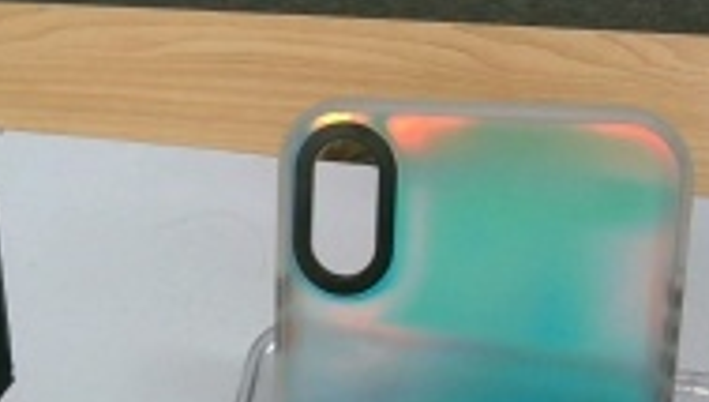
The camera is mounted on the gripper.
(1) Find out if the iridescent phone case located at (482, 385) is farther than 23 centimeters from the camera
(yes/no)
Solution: no
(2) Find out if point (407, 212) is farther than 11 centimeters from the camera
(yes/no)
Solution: yes
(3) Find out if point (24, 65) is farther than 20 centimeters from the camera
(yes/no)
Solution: yes
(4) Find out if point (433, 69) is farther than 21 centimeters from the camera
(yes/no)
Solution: yes
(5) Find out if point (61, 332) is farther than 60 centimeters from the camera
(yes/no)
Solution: no
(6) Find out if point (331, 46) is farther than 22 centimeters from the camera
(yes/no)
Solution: yes
